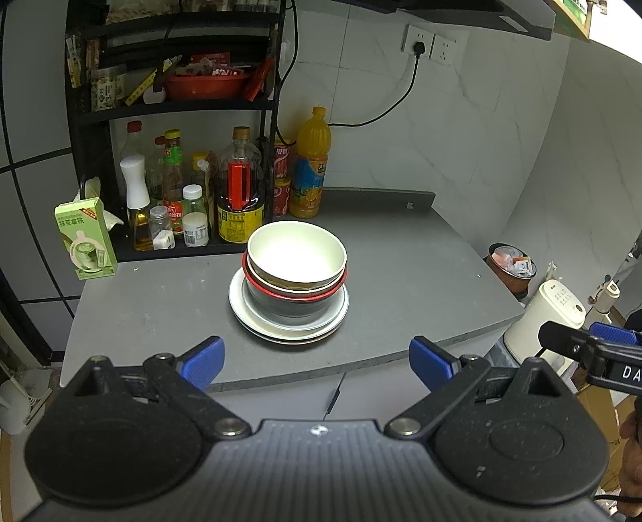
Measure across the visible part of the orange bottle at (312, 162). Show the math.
Physical size ≈ 7.2 cm
Edge pixels: (295, 160), (326, 164)
Size in the image = √((326 - 295)² + (164 - 160)²) = 31 px
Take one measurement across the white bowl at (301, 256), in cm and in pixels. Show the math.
Physical size ≈ 14.5 cm
Edge pixels: (248, 255), (346, 255)
Size in the image = 346 - 248 = 98 px
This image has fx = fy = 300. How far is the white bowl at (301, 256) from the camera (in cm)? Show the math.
Depth = focal length · physical size / size in the image = 300 · 14.5 / 98 = 44.4 cm
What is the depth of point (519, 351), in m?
0.75
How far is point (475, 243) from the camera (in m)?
1.18
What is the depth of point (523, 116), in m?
0.78
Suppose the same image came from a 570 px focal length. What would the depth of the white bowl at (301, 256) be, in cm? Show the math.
Depth = focal length · physical size / size in the image = 570 · 14.5 / 98 = 84.3 cm
